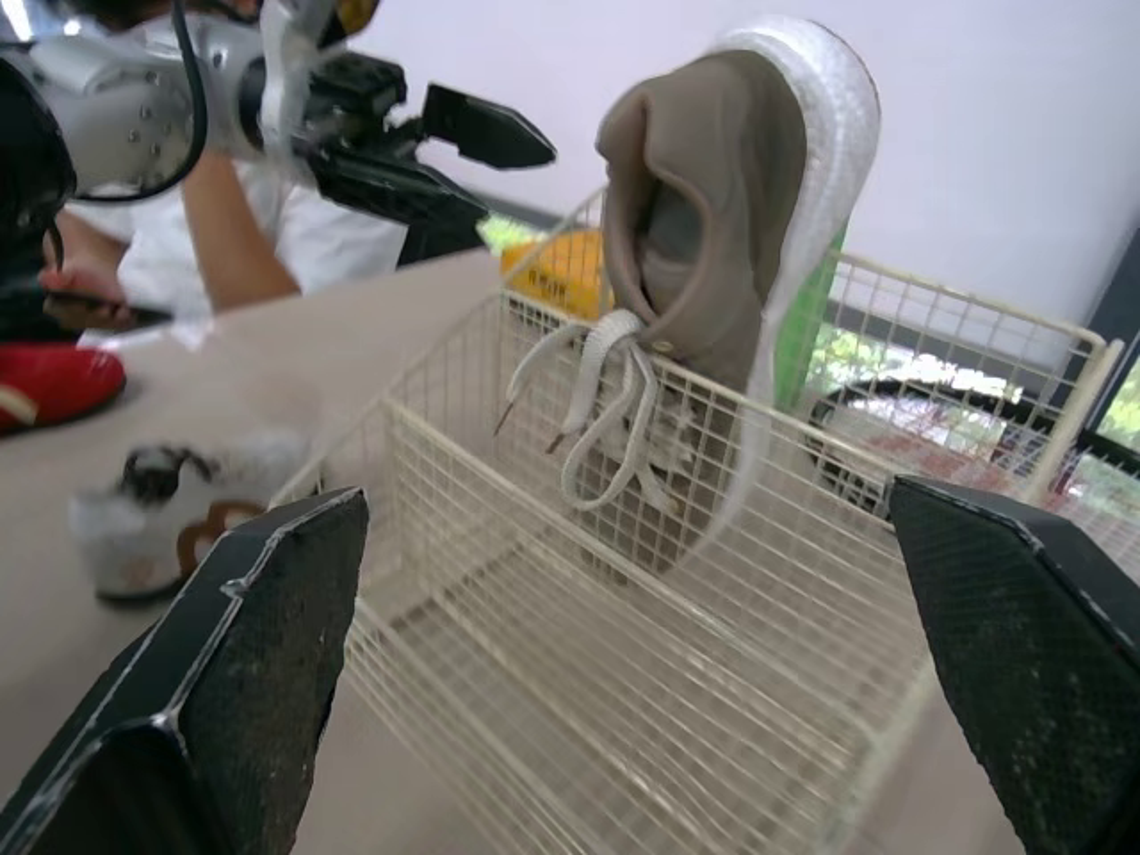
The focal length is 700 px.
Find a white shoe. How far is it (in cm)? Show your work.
Pixel: (145, 533)
Edge pixels: (88, 570), (270, 433)
Apparent span = sqrt((270 - 88)**2 + (570 - 433)**2) = 228 px
Actual span ~ 12.7 cm
Distance from the camera = focal length * actual span / apparent span = 700 * 12.7 / 228 = 39.0 cm
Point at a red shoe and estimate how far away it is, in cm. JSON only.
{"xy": [45, 390], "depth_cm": 50.6}
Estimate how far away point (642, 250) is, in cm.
26.7
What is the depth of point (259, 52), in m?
0.31
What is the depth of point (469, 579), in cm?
40.8
